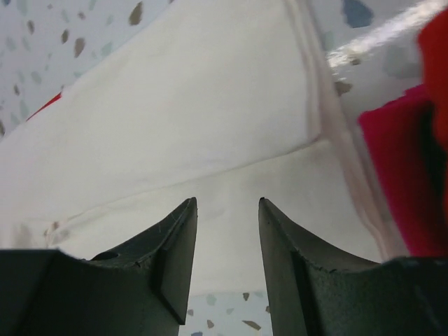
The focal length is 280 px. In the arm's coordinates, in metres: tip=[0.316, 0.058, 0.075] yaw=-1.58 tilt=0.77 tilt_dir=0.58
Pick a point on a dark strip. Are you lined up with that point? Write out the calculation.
Dark strip: at (430, 140)
Spot straight below the gripper: (269, 176)
Error right in the picture: about 0.090 m
Error up in the picture: about 0.039 m
Picture right, in the arm's axes = (cos(yaw), sin(yaw)) = (cos(-1.58), sin(-1.58)) = (-0.009, -1.000)
Picture up, in the arm's axes = (-sin(yaw), cos(yaw)) = (1.000, -0.009)
Move = error right * picture right + error up * picture up = 0.090 * (-0.009, -1.000) + 0.039 * (1.000, -0.009) = (0.038, -0.090) m
Target = tip + move = (0.316, 0.058) + (0.038, -0.090) = (0.354, -0.032) m
Length of the move = sqrt(0.038^2 + (-0.090)^2) = 0.098 m
Lined up (within 0.02 m)? 0.098 >= 0.02, so no
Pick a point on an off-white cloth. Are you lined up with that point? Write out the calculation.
Off-white cloth: at (196, 119)
Spot straight below the gripper: (269, 176)
Error right in the picture: about -0.061 m
Error up in the picture: about 0.040 m
Picture right, in the arm's axes = (cos(yaw), sin(yaw)) = (cos(-1.58), sin(-1.58)) = (-0.009, -1.000)
Picture up, in the arm's axes = (-sin(yaw), cos(yaw)) = (1.000, -0.009)
Move = error right * picture right + error up * picture up = -0.061 * (-0.009, -1.000) + 0.040 * (1.000, -0.009) = (0.041, 0.061) m
Target = tip + move = (0.316, 0.058) + (0.041, 0.061) = (0.357, 0.119) m
Length of the move = sqrt(0.041^2 + 0.061^2) = 0.073 m
Lined up (within 0.02 m)? 0.073 >= 0.02, so no
